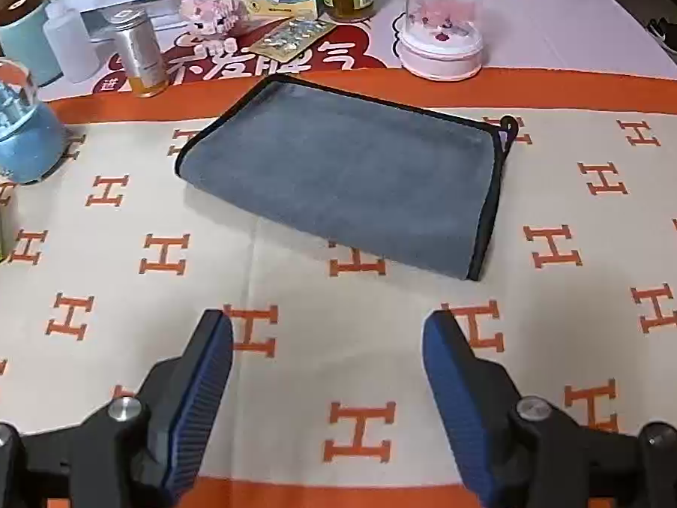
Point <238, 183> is 2 cm above the table.
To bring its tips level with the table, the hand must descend 20 cm.
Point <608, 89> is 0 cm above the table.
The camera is 33 cm above the table.
